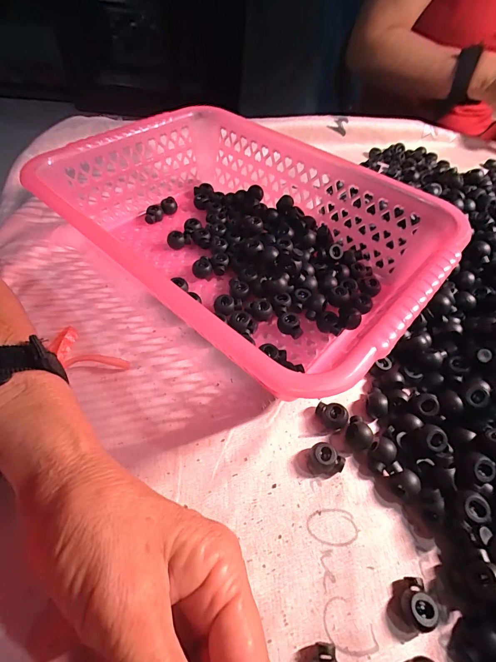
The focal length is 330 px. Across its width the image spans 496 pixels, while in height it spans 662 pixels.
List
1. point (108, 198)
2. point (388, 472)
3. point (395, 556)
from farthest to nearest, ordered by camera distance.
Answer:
1. point (108, 198)
2. point (388, 472)
3. point (395, 556)

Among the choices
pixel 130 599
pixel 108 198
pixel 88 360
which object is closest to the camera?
pixel 130 599

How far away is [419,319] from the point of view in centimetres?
27.1

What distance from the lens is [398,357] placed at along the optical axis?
0.27m

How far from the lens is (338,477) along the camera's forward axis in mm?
216

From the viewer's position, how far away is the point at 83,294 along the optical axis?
28.6 centimetres

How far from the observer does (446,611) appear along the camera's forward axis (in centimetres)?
17.9

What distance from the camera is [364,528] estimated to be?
199 mm

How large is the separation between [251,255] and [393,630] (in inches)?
10.56

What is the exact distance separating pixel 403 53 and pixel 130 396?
66.2 centimetres

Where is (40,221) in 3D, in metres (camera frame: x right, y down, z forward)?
(-0.204, -0.108, 0.324)

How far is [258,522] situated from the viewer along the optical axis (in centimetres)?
19.8

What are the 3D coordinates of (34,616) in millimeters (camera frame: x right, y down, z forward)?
(-106, 141, 163)

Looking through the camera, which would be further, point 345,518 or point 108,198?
point 108,198

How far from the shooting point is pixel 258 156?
342 millimetres

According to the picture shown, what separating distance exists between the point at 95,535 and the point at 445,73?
0.70m

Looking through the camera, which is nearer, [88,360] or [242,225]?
[88,360]

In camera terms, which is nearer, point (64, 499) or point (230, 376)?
point (64, 499)

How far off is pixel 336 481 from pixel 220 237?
0.23 m

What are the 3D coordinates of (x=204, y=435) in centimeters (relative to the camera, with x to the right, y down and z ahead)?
(-3.0, 7.2, 22.7)

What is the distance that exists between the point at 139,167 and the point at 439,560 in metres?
0.40

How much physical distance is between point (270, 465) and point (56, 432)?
0.13m

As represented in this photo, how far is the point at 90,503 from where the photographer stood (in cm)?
13.1
